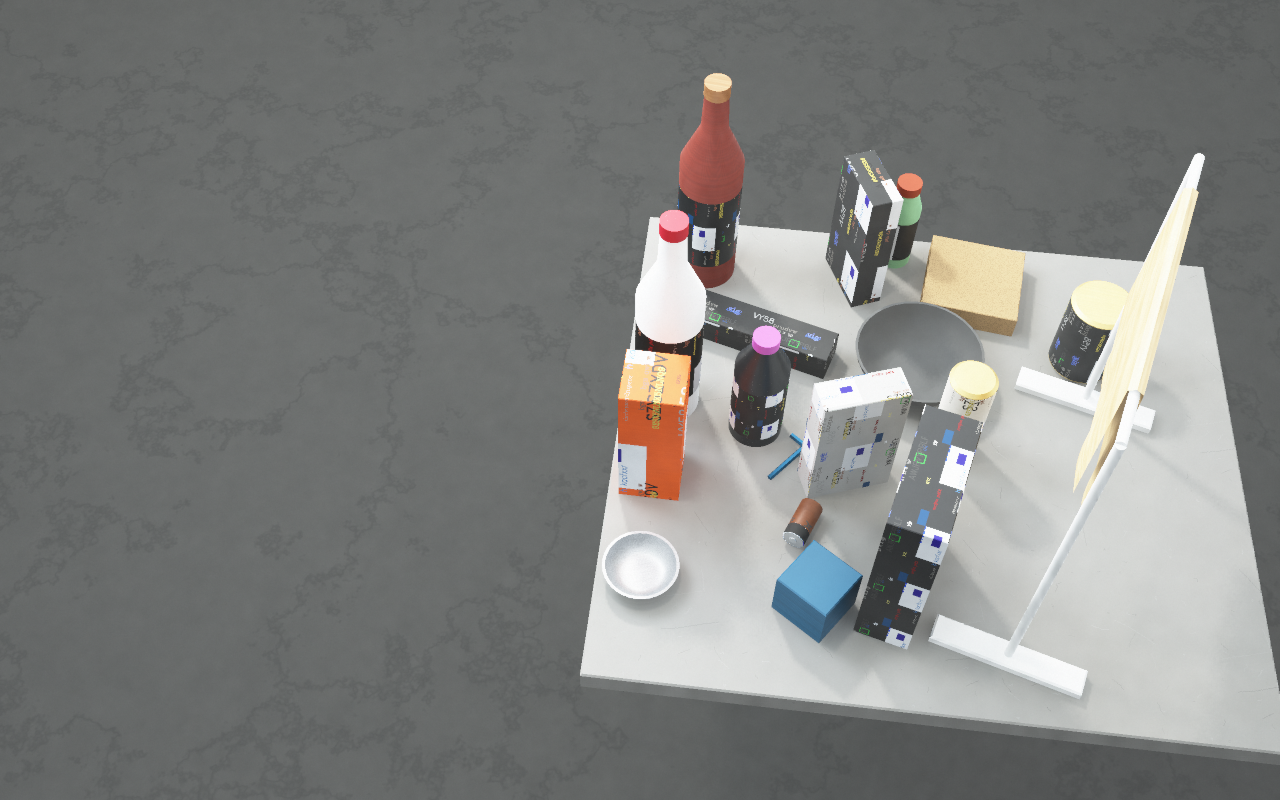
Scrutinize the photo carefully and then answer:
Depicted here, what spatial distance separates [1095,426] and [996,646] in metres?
0.294

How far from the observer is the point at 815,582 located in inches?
53.72

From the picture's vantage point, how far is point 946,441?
4.190 ft

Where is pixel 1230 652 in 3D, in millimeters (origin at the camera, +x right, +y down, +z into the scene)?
(618, 264, 1392)

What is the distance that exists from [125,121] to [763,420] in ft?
6.334

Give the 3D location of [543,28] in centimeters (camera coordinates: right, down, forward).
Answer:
(-22.0, -84.8, 303.6)

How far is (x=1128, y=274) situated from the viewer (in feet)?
5.583

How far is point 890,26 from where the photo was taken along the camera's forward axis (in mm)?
3052

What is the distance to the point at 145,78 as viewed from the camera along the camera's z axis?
2.923 m

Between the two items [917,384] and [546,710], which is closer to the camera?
[917,384]

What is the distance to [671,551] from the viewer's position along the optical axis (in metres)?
1.435

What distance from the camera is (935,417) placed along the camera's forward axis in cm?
129.4

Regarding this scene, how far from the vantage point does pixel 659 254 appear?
1369 millimetres

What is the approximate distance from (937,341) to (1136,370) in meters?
0.519

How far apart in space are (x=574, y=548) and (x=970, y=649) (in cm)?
97.2

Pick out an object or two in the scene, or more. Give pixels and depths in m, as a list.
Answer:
- can (1086, 329): 1.523 m

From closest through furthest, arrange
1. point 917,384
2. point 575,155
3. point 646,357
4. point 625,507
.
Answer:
point 646,357, point 625,507, point 917,384, point 575,155

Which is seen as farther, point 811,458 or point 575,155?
point 575,155
